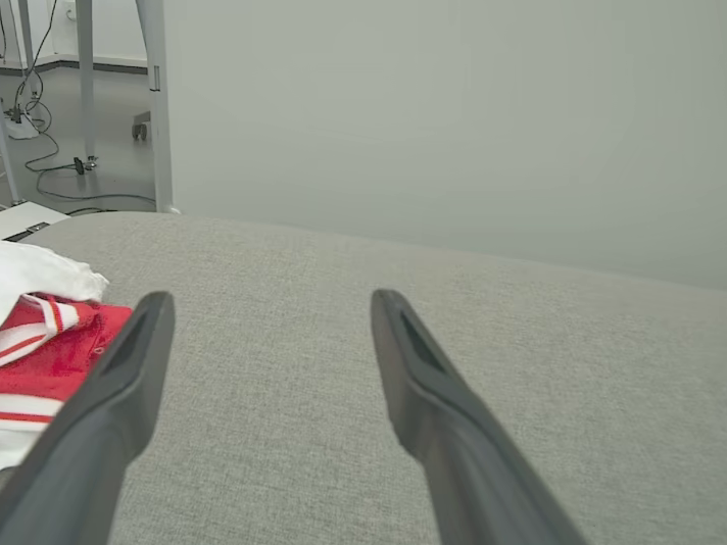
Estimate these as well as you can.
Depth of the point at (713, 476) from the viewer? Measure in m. The camera is 0.284 m from the point at (713, 476).
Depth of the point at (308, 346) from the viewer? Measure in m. The camera is 0.318 m from the point at (308, 346).
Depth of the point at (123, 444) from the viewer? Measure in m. The camera is 0.070 m from the point at (123, 444).
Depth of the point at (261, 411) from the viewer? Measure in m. The camera is 0.266 m from the point at (261, 411).
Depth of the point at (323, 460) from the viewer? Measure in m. The camera is 0.247 m from the point at (323, 460).
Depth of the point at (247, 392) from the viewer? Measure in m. The camera is 0.276 m from the point at (247, 392).
